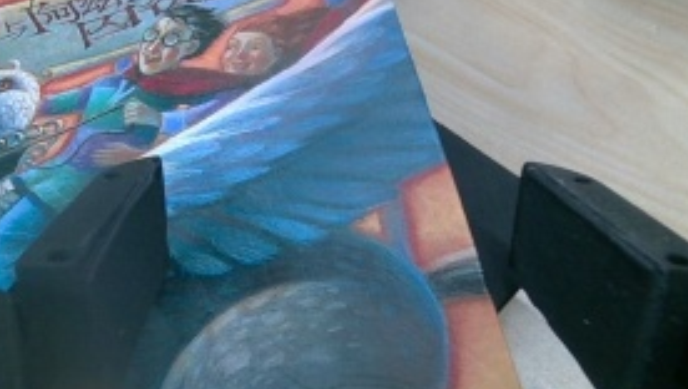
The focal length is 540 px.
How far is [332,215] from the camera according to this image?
10.3cm

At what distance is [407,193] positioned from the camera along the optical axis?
104 millimetres

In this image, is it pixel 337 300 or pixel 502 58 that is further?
pixel 502 58

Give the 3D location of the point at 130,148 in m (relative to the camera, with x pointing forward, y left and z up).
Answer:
(0.115, 0.047, 0.010)

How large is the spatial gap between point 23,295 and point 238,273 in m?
0.043

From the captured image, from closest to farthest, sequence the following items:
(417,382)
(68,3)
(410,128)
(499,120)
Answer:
(417,382), (410,128), (68,3), (499,120)

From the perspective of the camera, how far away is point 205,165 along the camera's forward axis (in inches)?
4.37

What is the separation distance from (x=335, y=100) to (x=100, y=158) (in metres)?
0.052

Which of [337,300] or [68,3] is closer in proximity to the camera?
[337,300]

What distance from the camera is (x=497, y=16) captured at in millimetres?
198

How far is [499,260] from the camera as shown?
10.0cm

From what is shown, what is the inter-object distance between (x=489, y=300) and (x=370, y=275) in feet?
0.066

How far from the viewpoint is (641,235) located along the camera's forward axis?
0.075 meters

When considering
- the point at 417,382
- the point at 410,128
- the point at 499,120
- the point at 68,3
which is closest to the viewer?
the point at 417,382

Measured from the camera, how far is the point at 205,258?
102mm

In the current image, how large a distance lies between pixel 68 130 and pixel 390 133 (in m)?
0.073

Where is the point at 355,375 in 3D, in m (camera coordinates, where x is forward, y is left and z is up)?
(0.090, -0.002, -0.029)

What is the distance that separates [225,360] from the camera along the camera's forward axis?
0.093m

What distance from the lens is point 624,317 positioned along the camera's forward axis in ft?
0.243

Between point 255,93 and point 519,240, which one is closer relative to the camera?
point 519,240

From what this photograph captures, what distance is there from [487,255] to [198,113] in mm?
67

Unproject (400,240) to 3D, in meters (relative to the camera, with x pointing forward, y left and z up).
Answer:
(0.100, -0.010, -0.008)

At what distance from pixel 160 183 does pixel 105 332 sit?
0.029 metres
